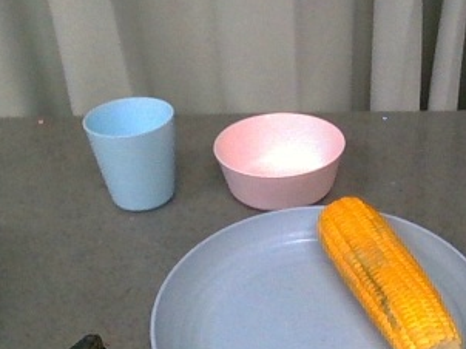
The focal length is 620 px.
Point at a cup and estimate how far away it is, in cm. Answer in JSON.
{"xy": [142, 172], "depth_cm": 52.6}
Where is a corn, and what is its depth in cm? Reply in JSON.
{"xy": [368, 254], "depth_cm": 42.0}
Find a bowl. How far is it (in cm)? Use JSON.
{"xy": [280, 158], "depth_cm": 60.8}
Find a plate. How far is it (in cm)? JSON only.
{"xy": [266, 346], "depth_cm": 41.0}
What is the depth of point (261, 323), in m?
0.428
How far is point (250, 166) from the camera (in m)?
0.597
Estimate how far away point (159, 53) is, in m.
0.710
